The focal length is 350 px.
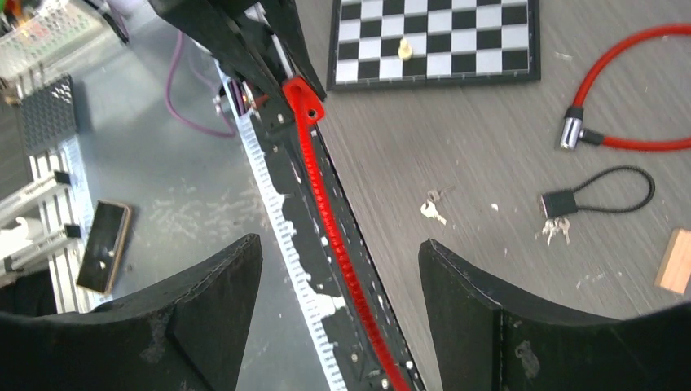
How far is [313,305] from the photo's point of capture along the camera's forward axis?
536 millimetres

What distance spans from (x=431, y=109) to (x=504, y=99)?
4.16 inches

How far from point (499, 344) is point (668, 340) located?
3.5 centimetres

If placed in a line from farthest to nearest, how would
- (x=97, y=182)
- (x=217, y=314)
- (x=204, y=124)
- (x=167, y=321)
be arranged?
(x=97, y=182) > (x=204, y=124) > (x=217, y=314) > (x=167, y=321)

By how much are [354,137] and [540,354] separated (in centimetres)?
52.3

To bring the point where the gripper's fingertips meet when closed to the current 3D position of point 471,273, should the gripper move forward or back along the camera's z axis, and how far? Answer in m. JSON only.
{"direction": "back", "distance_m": 0.052}

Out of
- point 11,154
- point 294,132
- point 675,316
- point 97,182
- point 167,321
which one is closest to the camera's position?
point 675,316

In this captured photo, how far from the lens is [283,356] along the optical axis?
535 millimetres

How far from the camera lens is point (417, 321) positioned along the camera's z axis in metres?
0.498

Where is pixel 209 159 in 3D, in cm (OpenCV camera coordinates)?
(-24.4, -6.6, 62.3)

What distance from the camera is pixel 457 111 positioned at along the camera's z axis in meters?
0.529

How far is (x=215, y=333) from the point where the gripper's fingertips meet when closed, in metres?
0.068

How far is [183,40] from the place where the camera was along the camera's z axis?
683mm

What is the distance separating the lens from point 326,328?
1.725 feet

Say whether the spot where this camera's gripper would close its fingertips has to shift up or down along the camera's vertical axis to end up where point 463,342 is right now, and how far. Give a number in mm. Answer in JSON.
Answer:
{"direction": "down", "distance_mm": 21}

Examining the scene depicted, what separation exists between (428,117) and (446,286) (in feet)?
1.539

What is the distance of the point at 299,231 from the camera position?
56.0 centimetres

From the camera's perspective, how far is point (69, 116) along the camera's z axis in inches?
27.76

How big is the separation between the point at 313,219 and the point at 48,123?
2.010 feet

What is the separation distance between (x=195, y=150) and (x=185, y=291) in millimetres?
609

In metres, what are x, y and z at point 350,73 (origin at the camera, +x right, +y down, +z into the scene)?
(0.005, -0.196, 0.561)

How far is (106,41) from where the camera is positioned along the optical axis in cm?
73.7

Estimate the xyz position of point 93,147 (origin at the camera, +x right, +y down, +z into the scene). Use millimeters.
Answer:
(-509, -98, 698)

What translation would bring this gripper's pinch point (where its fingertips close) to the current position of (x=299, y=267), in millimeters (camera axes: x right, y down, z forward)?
(-72, 94, 401)

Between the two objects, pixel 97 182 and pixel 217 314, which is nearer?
pixel 217 314

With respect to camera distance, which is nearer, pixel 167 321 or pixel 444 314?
pixel 167 321

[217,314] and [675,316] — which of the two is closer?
[675,316]
